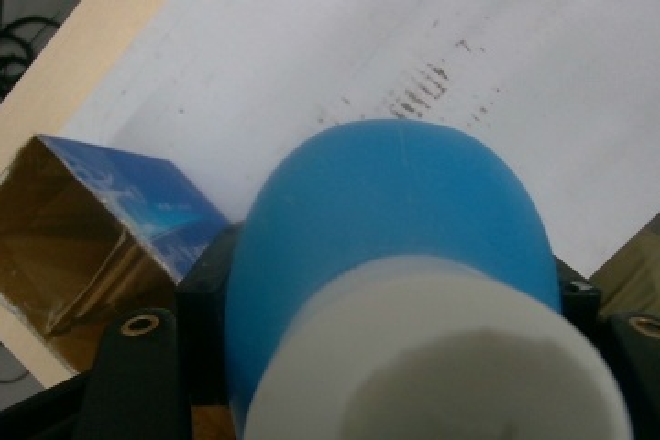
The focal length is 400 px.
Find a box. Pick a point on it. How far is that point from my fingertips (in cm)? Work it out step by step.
Where the fingertips would meet: at (362, 246), depth ≈ 11.4 cm
Box: at (92, 228), depth ≈ 39.7 cm
Forward = object depth − fingertip depth = 39.7 − 11.4 = 28.3 cm
Right of the fingertips ≈ -24.6 cm
Down from the fingertips ≈ 0.0 cm
Distance = √(forward² + right² + down²) = √(28.3² + (-24.6)² + 0.0²) = 37.5 cm
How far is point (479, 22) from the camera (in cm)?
38.0
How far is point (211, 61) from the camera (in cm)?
41.4
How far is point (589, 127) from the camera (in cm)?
37.3
